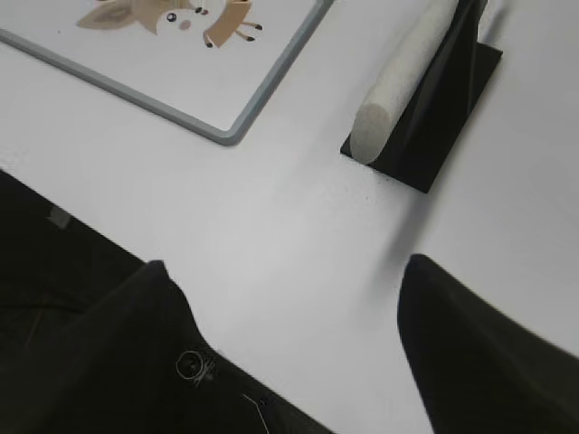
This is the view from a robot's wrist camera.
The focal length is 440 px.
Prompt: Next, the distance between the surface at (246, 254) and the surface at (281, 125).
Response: about 0.144 meters

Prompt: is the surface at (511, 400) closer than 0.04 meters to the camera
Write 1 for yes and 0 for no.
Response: 0

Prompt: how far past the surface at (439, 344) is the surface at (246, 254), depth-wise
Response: about 0.323 meters

